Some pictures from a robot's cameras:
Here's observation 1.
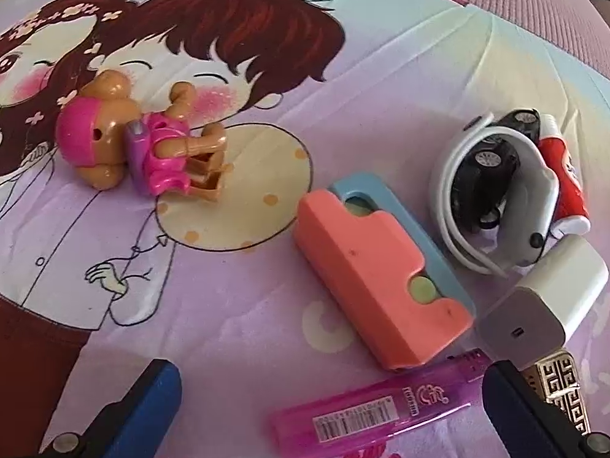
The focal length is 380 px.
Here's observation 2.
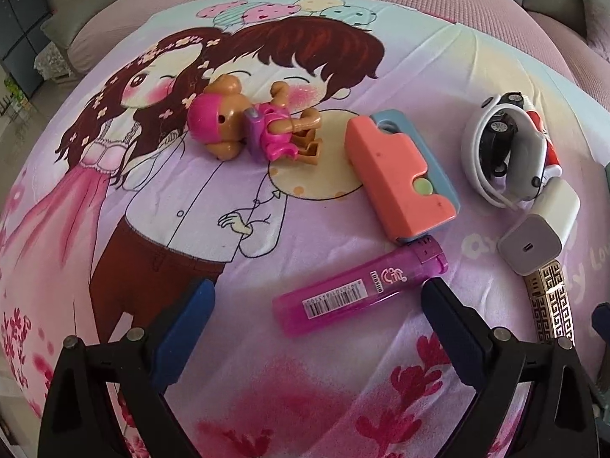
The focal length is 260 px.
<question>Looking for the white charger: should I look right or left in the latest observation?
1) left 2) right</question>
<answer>2) right</answer>
